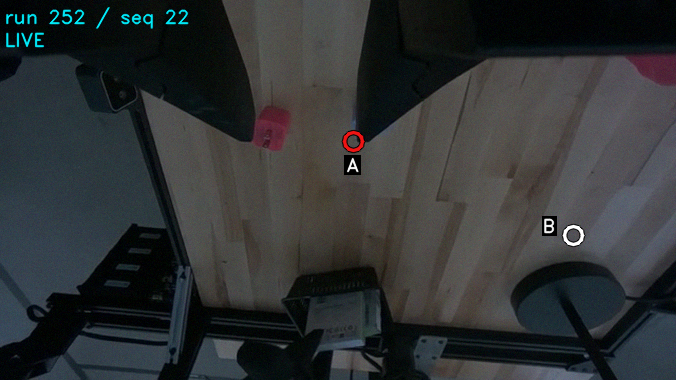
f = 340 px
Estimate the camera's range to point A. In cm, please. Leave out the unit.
40.2

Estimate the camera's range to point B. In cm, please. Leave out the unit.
45.7

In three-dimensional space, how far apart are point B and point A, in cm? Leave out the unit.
32.7

